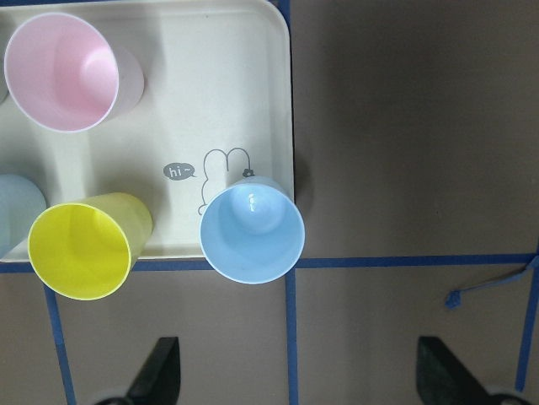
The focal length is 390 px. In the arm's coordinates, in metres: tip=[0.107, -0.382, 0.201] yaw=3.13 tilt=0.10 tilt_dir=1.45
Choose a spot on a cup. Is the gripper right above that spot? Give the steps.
Cup: at (87, 242)
Spot straight below the gripper: (291, 237)
Offset right in the picture: about -0.174 m
Offset up in the picture: about -0.011 m
Picture right, in the arm's axes = (cos(yaw), sin(yaw)) = (cos(3.13), sin(3.13)) = (-1.000, 0.012)
Picture up, in the arm's axes = (-sin(yaw), cos(yaw)) = (-0.012, -1.000)
Move = offset right * picture right + offset up * picture up = -0.174 * (-1.000, 0.012) + (-0.011) * (-0.012, -1.000) = (0.174, 0.009) m
Goal = tip + move = (0.107, -0.382) + (0.174, 0.009) = (0.281, -0.373) m
Length of the move = sqrt(0.174^2 + 0.009^2) = 0.174 m
Lined up (within 0.02 m)? 0.174 >= 0.02, so no
